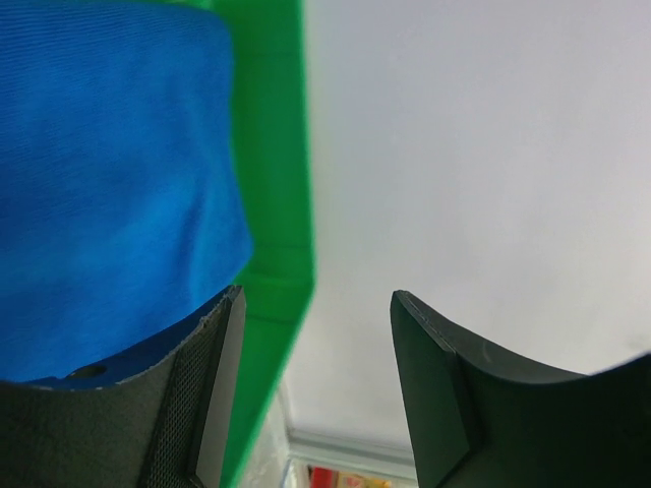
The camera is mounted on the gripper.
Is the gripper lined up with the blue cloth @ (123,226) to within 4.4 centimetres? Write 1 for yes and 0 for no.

0

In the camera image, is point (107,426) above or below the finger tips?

Point (107,426) appears below the finger tips in the camera image.

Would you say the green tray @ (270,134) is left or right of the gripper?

I'm going with left.

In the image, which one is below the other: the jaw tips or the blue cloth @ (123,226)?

In the image, the jaw tips are below the blue cloth @ (123,226).

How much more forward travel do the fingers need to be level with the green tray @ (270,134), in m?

0.141 metres from the fingertips.

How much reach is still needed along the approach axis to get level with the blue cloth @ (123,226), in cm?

Roughly 3.6 centimetres.

